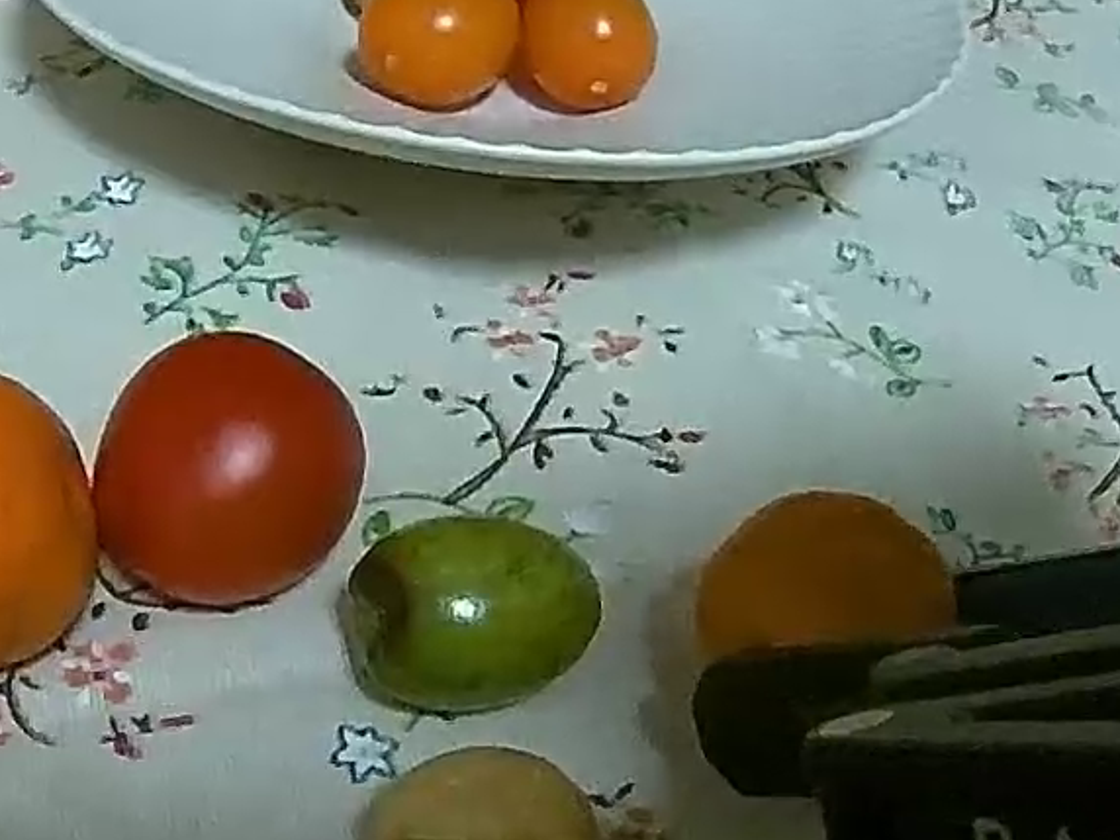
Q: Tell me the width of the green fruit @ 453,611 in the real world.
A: 3.6 centimeters
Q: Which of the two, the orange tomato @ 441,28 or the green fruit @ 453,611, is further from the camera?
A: the orange tomato
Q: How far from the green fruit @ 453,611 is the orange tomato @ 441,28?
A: 15.8 centimeters
